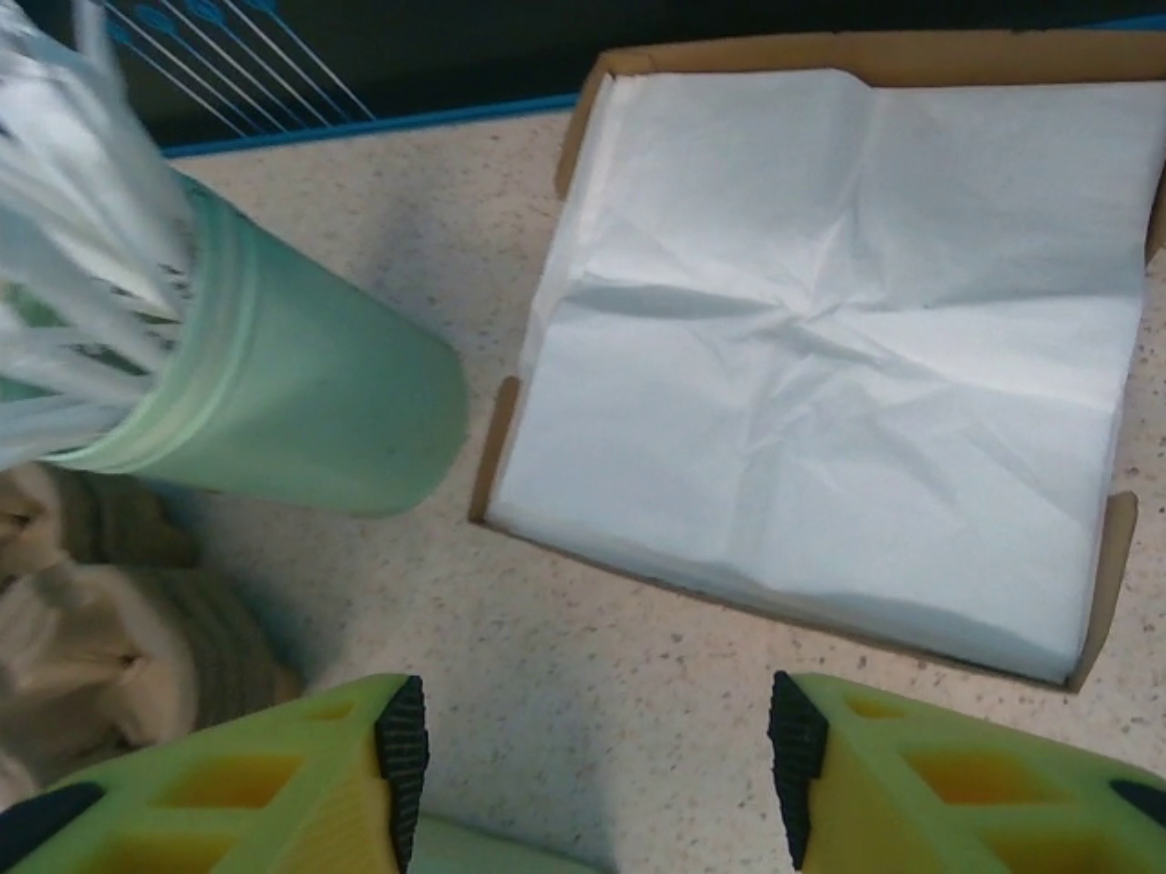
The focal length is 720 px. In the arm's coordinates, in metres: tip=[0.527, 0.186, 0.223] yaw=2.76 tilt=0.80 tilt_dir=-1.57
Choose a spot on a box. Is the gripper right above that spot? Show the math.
Box: pixel (990, 55)
Spot straight below the gripper: (766, 667)
Error right in the picture ~ 0.094 m
Error up in the picture ~ 0.205 m
Picture right, in the arm's axes = (cos(yaw), sin(yaw)) = (cos(2.76), sin(2.76)) = (-0.928, 0.372)
Picture up, in the arm's axes = (-sin(yaw), cos(yaw)) = (-0.372, -0.928)
Move = error right * picture right + error up * picture up = 0.094 * (-0.928, 0.372) + 0.205 * (-0.372, -0.928) = (-0.163, -0.155) m
Target = tip + move = (0.527, 0.186) + (-0.163, -0.155) = (0.364, 0.031) m
Length of the move = sqrt((-0.163)**2 + (-0.155)**2) = 0.225 m
Lined up (within 0.02 m)? 0.225 >= 0.02, so no
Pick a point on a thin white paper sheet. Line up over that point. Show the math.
Thin white paper sheet: pixel (835, 310)
Spot straight below the gripper: (766, 667)
Error right in the picture ~ 0.033 m
Error up in the picture ~ 0.121 m
Picture right, in the arm's axes = (cos(yaw), sin(yaw)) = (cos(2.76), sin(2.76)) = (-0.928, 0.372)
Picture up, in the arm's axes = (-sin(yaw), cos(yaw)) = (-0.372, -0.928)
Move = error right * picture right + error up * picture up = 0.033 * (-0.928, 0.372) + 0.121 * (-0.372, -0.928) = (-0.076, -0.100) m
Target = tip + move = (0.527, 0.186) + (-0.076, -0.100) = (0.451, 0.086) m
Length of the move = sqrt((-0.076)**2 + (-0.100)**2) = 0.126 m
Already lined up (within 0.02 m)? 0.126 >= 0.02, so no
